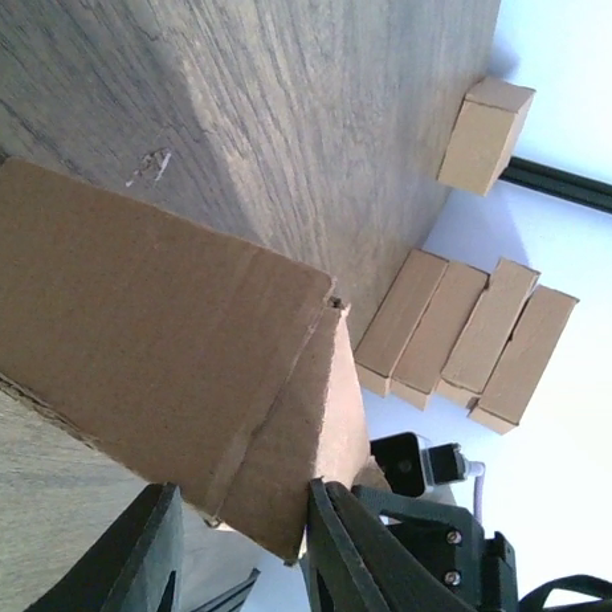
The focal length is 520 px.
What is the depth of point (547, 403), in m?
0.71
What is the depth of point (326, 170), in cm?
32.3
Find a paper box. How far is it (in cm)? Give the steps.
Location: (522, 363)
Edge pixels: (490, 426), (558, 292)
Size in the image = sqrt((558 - 490)**2 + (426 - 292)**2) = 150 px
Actual size ~ 19.3 cm
Distance = focal length * actual size / size in the image = 520 * 19.3 / 150 = 66.9 cm
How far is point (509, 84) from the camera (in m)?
0.62
